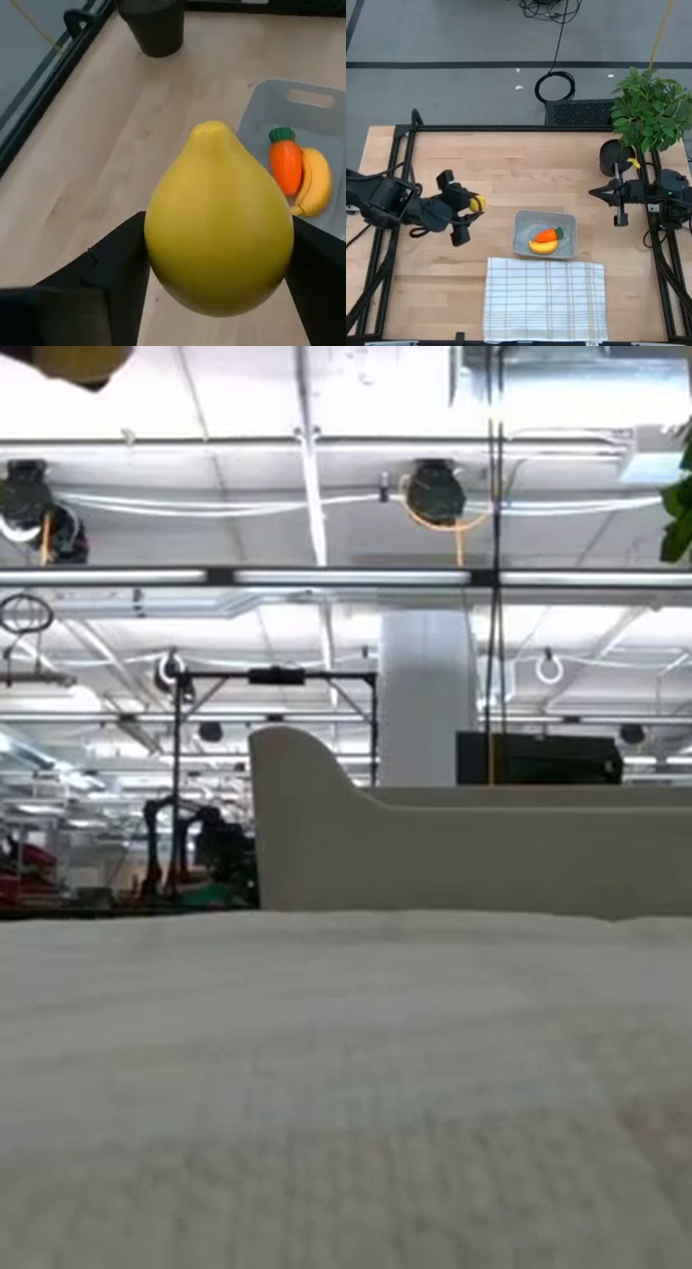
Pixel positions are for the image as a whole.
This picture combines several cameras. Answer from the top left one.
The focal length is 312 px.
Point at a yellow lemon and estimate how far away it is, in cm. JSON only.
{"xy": [218, 221], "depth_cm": 7.3}
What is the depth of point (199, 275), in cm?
7.5
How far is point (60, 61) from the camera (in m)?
0.582
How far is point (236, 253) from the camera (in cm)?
7.3
